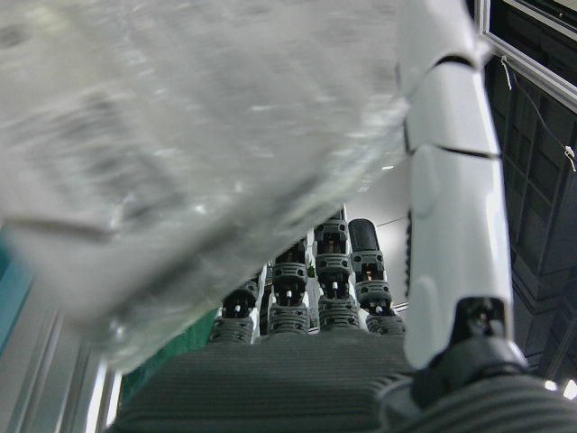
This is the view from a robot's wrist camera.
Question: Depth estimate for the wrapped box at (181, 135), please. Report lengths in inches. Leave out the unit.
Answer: 5.6

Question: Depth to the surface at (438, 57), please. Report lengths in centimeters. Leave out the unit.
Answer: 8.5

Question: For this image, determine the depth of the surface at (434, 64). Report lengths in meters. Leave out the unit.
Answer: 0.086

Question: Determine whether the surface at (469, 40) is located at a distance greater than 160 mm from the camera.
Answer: no

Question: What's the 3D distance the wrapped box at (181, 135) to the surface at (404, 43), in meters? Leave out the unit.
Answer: 0.080

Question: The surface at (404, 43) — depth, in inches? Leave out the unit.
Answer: 3.7

